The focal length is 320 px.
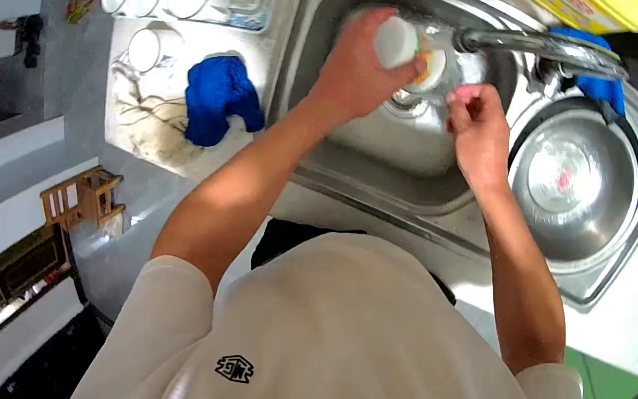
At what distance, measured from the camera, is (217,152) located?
22.92 inches

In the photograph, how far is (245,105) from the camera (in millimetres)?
517

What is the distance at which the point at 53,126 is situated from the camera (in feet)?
4.58

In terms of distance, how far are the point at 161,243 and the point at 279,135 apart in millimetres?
164

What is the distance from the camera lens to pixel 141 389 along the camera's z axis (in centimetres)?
15.0

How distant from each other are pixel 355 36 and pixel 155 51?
34.6 cm

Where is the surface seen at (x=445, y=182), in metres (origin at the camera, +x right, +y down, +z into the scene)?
(0.258, -0.037, 0.619)

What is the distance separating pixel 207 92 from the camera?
482 mm

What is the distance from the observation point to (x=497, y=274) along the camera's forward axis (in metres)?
0.34

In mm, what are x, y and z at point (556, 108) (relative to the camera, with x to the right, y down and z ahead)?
(366, -147, 380)

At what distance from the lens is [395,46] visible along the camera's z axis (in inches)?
12.80

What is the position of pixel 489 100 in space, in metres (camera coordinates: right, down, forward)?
(0.203, -0.120, 0.331)

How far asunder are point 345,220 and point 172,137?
1.184ft

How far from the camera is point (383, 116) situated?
634mm

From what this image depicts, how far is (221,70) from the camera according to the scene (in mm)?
473

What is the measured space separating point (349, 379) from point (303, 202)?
1.303 feet
